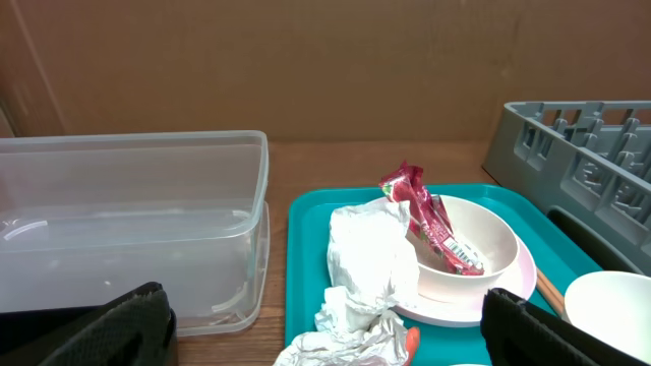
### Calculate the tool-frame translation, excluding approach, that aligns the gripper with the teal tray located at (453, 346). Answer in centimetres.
10.1 centimetres right, 15.7 centimetres down

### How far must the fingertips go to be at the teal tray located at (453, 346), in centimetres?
Approximately 21.5 centimetres

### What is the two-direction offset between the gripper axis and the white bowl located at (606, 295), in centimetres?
18.1 centimetres right, 8.5 centimetres down

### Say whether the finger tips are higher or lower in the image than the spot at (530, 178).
Lower

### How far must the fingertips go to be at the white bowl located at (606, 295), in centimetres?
Approximately 21.8 centimetres

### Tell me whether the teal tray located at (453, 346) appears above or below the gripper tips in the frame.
Below

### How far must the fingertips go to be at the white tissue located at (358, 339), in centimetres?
Approximately 16.1 centimetres

